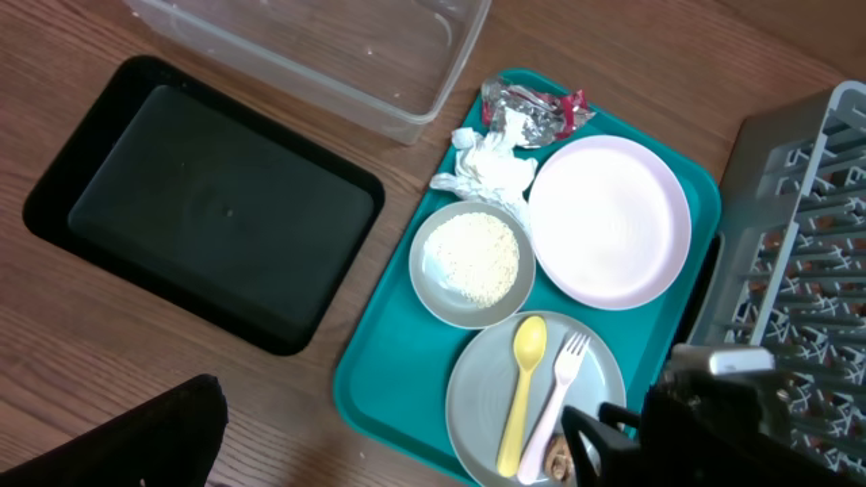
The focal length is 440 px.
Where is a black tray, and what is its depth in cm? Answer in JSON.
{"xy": [187, 195], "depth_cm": 42.6}
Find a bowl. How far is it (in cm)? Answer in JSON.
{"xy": [452, 309], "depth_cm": 43.6}
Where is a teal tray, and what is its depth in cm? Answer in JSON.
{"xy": [403, 349], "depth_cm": 44.0}
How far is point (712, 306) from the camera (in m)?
0.44
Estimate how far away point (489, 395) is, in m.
0.44
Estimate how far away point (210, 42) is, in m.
0.39
